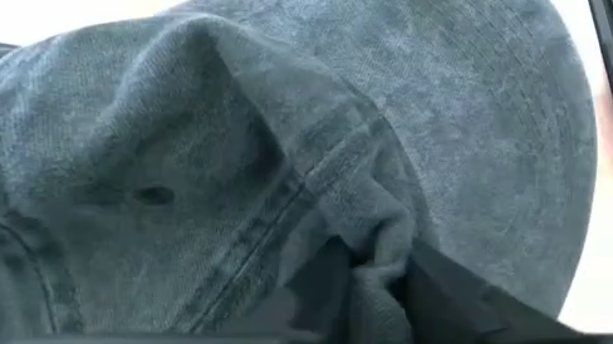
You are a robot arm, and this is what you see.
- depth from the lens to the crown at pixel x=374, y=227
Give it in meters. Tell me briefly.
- Roughly 0.095 meters from the viewpoint.
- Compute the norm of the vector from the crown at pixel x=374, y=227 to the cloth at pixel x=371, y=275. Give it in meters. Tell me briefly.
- 0.012 meters
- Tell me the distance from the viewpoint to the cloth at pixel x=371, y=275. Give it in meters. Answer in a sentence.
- It's 0.089 meters away.
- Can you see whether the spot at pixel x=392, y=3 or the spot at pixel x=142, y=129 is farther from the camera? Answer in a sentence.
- The more distant is the spot at pixel x=392, y=3.
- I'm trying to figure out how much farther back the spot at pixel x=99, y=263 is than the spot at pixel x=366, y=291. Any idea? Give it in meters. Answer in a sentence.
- The spot at pixel x=99, y=263 sits 0.022 meters further back.
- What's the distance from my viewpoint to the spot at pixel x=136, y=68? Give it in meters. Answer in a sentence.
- It's roughly 0.103 meters from the lens.
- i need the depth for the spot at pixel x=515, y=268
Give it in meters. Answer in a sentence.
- It's roughly 0.118 meters from the lens.
